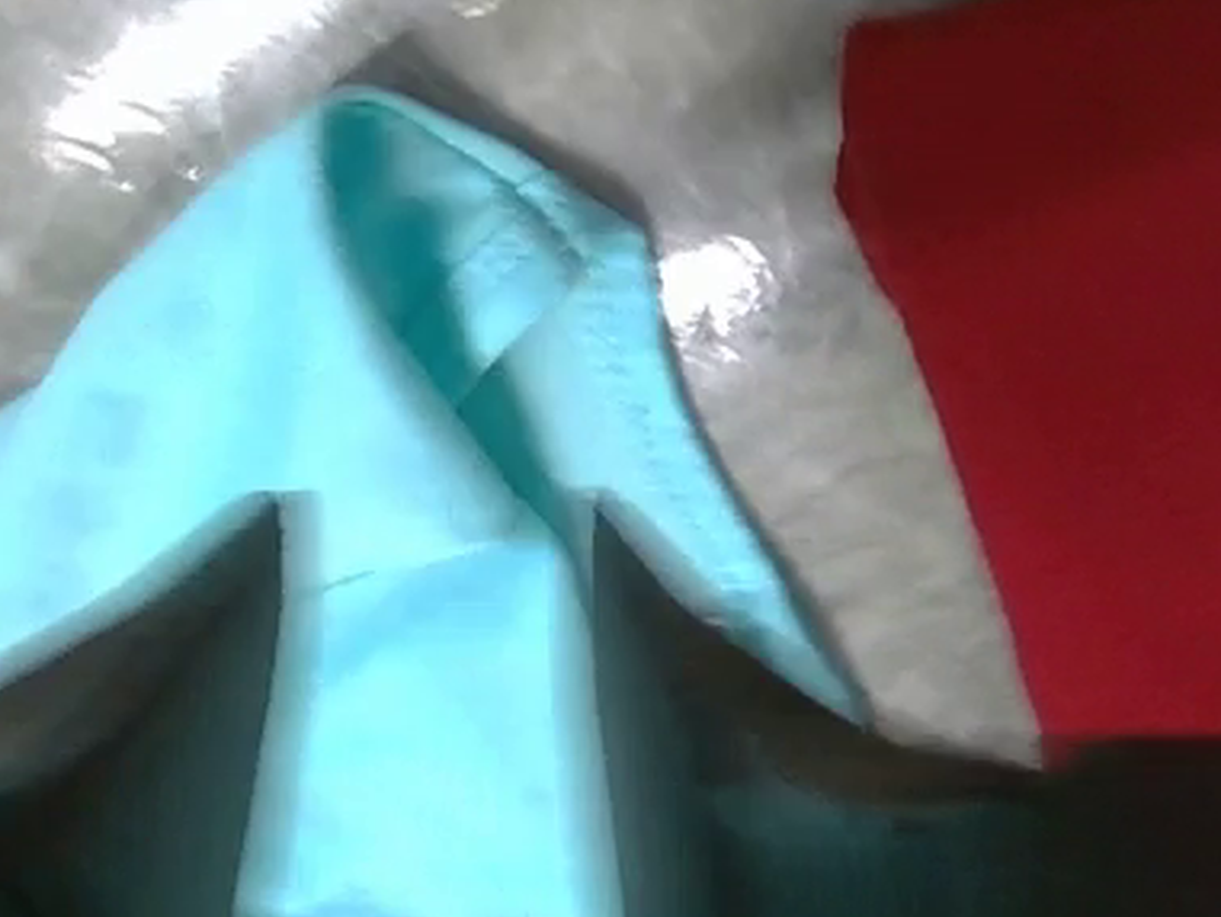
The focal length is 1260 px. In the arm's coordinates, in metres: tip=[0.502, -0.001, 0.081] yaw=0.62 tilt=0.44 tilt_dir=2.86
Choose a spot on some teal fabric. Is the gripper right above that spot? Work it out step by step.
Teal fabric: at (392, 328)
Going straight down, the gripper lands at: (546, 313)
Error right in the image ≈ -0.023 m
Error up in the image ≈ -0.002 m
Image right, in the arm's axes = (cos(yaw), sin(yaw)) = (cos(0.62), sin(0.62)) = (0.814, 0.581)
Image up, in the arm's axes = (-sin(yaw), cos(yaw)) = (-0.581, 0.814)
Move = error right × image right + error up × image up = -0.023 × (0.814, 0.581) + (-0.002) × (-0.581, 0.814) = (-0.018, -0.015) m
New position = tip + move = (0.502, -0.001) + (-0.018, -0.015) = (0.484, -0.016) m
Distance to move = √((-0.018)² + (-0.015)²) = 0.023 m
Lined up (within 0.02 m)? 0.023 ≥ 0.02, so no
